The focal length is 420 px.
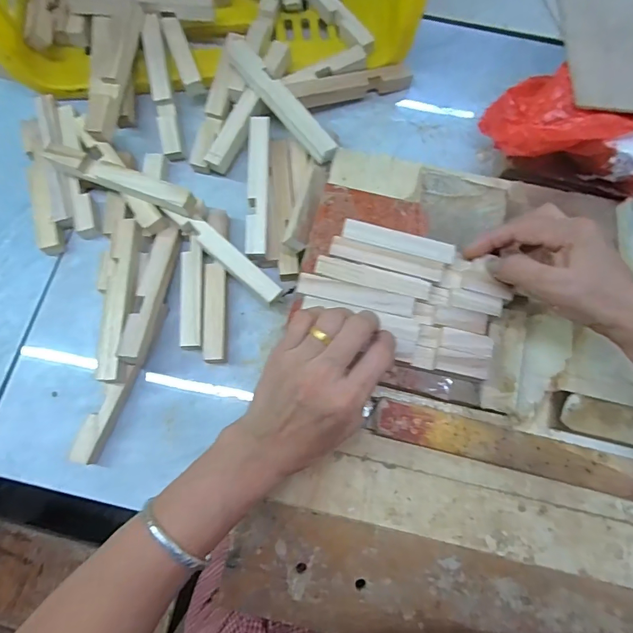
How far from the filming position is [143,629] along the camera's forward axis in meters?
0.244

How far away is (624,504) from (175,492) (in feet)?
1.123

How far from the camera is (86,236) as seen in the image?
426mm

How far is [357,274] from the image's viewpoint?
0.342m

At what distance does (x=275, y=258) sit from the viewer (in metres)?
0.409

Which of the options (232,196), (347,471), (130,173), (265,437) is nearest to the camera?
(265,437)

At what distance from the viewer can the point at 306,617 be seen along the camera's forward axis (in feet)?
1.083

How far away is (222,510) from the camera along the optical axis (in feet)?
0.887

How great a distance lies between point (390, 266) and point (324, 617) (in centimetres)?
28.2

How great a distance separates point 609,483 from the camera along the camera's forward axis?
12.65 inches

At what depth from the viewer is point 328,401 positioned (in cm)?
26.9

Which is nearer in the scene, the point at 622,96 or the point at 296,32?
the point at 622,96

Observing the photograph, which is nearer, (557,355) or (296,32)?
(557,355)

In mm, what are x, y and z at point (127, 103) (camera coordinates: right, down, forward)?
(-192, -216, 429)

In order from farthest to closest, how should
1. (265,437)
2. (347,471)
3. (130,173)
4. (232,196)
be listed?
(232,196) > (130,173) > (347,471) > (265,437)

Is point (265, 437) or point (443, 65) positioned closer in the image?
point (265, 437)

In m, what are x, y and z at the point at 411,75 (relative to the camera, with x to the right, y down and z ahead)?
(0.106, -0.268, 0.471)

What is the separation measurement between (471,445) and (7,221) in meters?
0.490

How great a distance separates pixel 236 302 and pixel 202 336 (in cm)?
5.1

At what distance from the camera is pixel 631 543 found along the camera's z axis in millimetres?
324

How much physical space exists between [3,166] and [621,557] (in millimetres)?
677

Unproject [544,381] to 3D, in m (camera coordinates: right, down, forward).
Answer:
(0.191, 0.055, 0.354)

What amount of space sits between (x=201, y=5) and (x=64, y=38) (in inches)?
6.24
